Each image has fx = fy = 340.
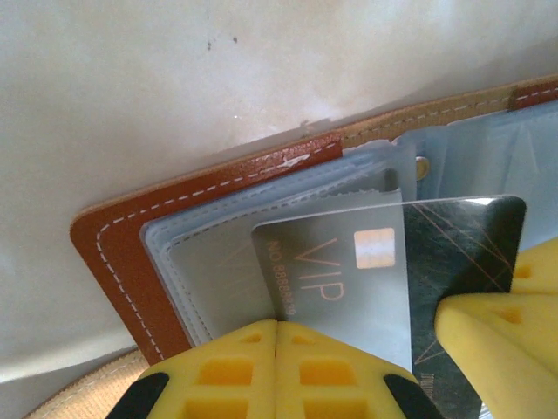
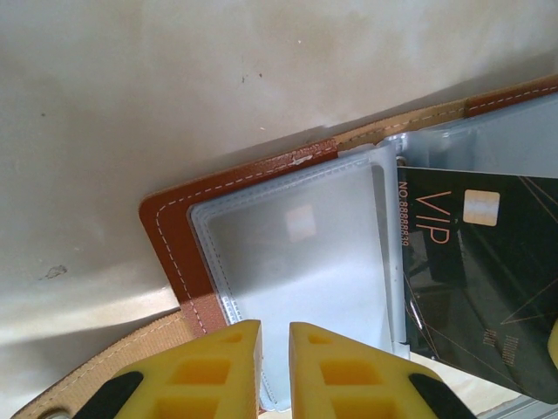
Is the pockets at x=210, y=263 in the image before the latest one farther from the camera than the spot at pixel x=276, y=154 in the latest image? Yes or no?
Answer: No
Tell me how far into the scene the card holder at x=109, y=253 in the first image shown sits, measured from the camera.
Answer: 2.6in
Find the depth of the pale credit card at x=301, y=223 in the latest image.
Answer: 4.0in
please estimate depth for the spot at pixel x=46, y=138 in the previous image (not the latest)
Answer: 2.3in
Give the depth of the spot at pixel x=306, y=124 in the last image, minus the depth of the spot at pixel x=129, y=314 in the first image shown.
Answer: 0.9in
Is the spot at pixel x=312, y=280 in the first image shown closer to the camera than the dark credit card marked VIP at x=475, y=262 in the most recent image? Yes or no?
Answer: Yes
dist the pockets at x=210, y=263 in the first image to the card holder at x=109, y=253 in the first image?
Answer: 0.8in
